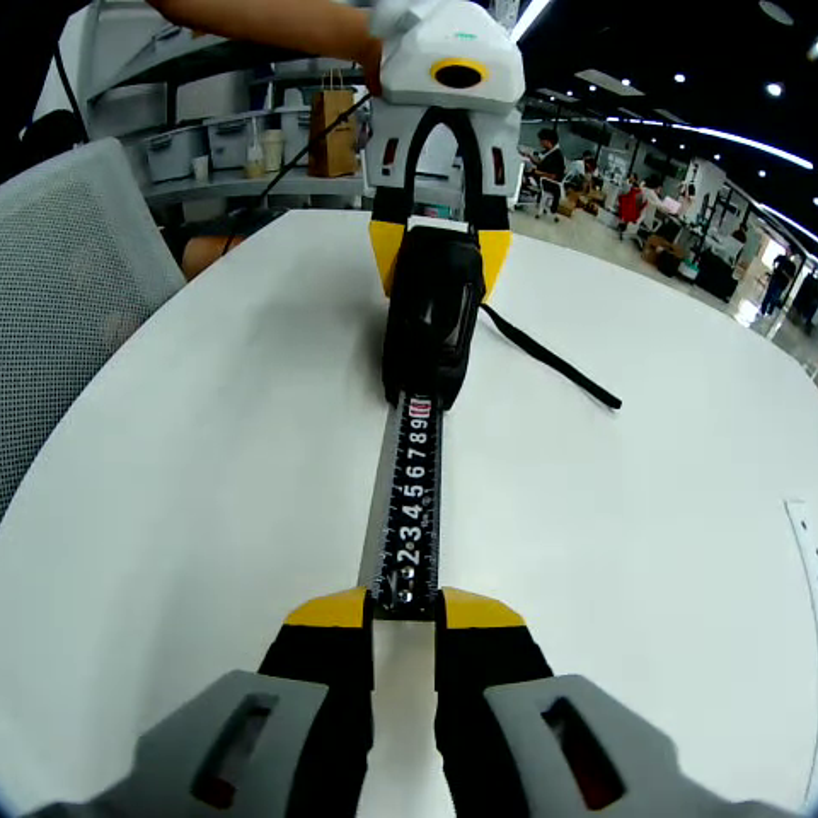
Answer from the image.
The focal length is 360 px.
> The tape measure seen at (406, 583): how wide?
That'd be about 0.8 in.
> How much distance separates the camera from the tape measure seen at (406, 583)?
The depth is 4.8 in.
